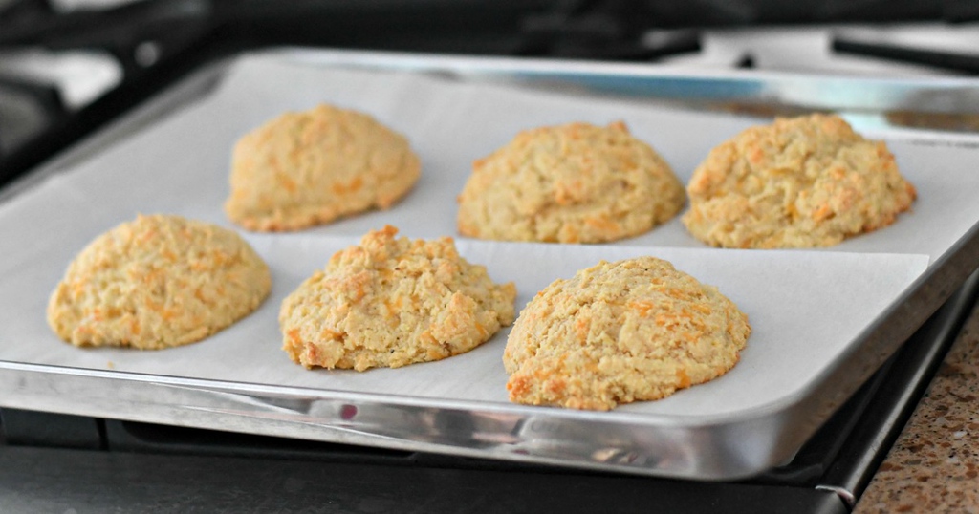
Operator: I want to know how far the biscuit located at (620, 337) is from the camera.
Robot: about 48.9 cm
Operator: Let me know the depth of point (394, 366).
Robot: about 53.1 cm
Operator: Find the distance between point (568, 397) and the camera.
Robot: about 47.4 cm
